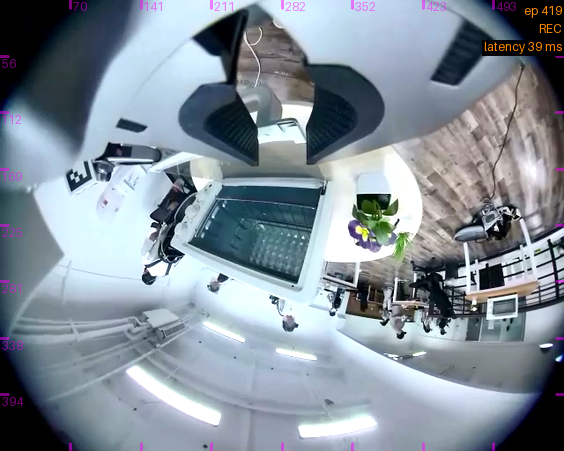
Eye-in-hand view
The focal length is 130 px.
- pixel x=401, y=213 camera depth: 30 cm
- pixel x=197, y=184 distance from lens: 52 cm
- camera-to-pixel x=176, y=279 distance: 310 cm
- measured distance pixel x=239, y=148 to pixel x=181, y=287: 497 cm
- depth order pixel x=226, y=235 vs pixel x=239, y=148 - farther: Pixel x=226, y=235
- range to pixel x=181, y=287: 337 cm
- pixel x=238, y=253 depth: 52 cm
